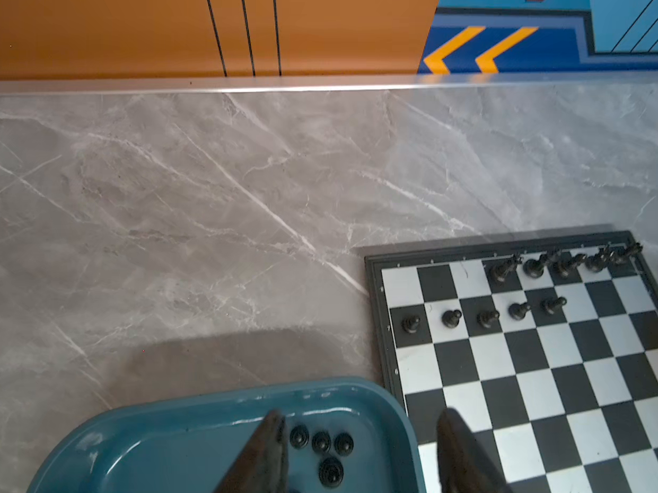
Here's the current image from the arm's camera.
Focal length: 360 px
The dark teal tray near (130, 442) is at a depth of 11.8 in.
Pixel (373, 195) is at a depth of 16.1 in.
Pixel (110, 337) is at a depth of 13.4 in.
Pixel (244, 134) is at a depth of 17.0 in.
